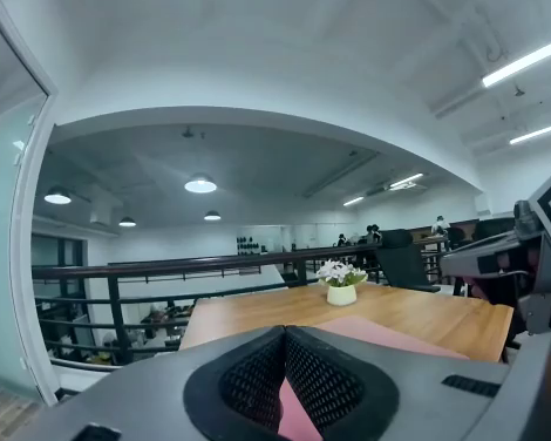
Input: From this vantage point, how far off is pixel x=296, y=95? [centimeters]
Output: 151.0 cm
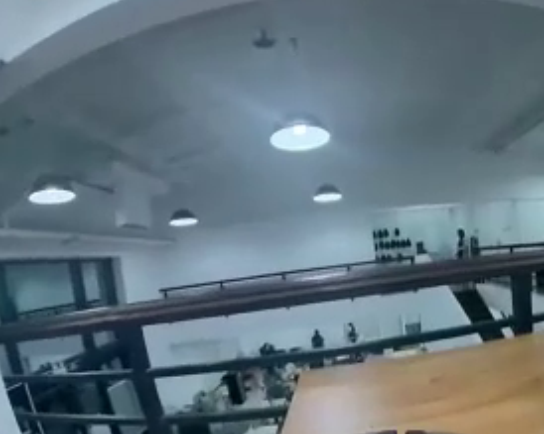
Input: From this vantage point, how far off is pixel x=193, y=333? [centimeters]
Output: 561.8 cm
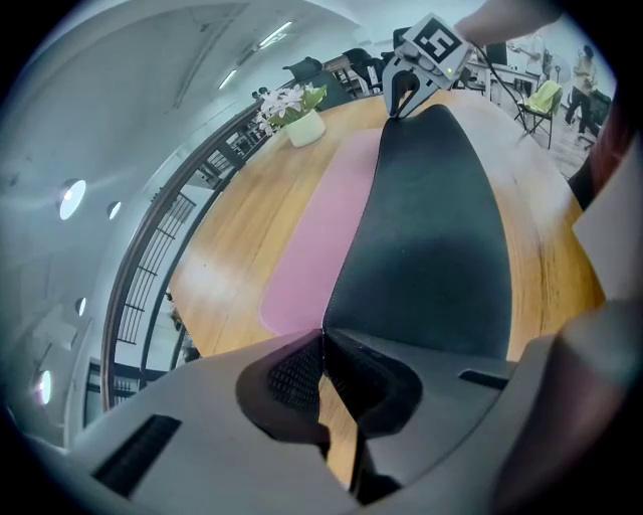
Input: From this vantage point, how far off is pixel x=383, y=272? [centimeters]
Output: 12.6 cm
